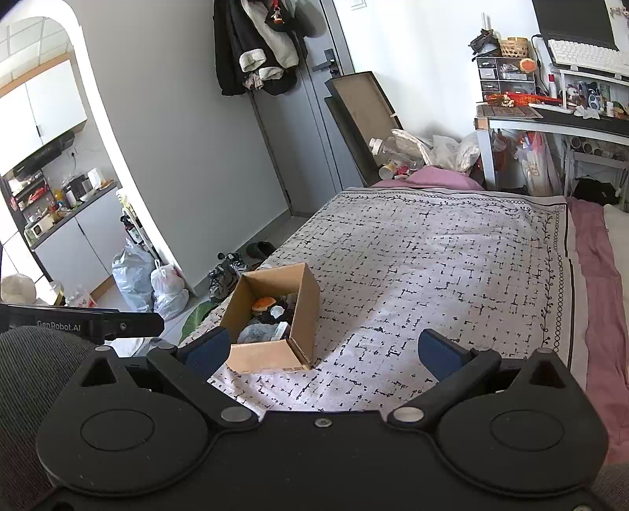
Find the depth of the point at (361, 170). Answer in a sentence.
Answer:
The distance from the camera to the point at (361, 170) comes out to 110.8 centimeters.
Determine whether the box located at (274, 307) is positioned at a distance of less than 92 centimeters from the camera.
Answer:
yep
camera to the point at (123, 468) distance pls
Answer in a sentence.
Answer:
From where the picture was taken, the point at (123, 468) is about 3.2 centimeters away.
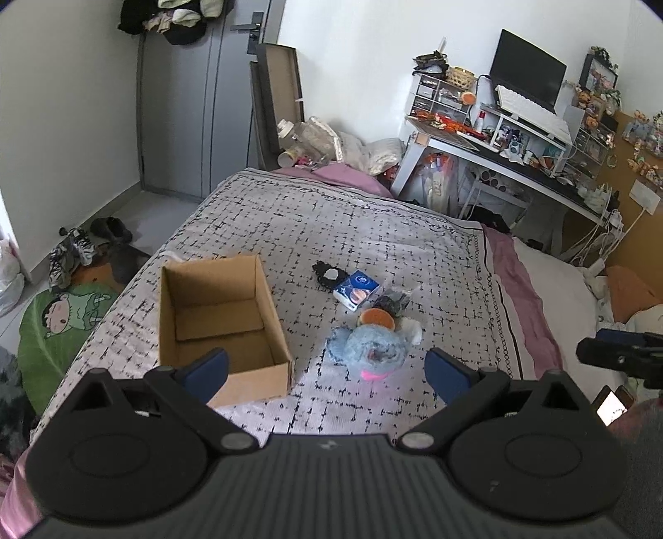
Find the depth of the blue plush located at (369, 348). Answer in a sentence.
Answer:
The distance from the camera to the blue plush located at (369, 348) comes out to 40.2 centimeters.
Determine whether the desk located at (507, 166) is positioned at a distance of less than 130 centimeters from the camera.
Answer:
yep
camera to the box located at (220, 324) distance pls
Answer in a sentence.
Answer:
From where the picture was taken, the box located at (220, 324) is about 46.5 centimeters away.
